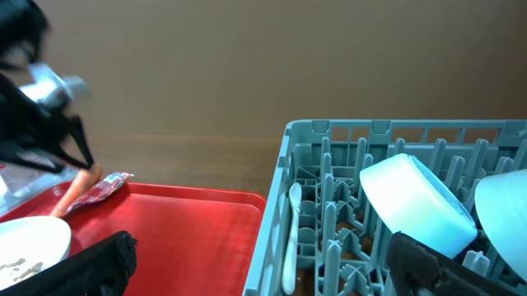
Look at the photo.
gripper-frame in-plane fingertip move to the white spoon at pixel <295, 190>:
right: 1.8 inches and down: 5.4 inches
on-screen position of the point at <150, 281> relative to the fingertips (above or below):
below
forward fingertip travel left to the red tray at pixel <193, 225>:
9.1 inches
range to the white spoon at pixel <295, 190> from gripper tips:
11.1 inches
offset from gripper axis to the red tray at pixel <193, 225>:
left: 3.9 inches and down: 7.6 inches
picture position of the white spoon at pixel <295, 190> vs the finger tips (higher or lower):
higher
